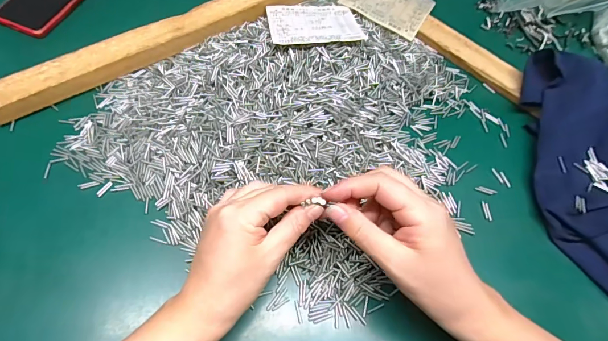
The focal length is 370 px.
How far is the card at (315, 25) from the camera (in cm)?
45.4
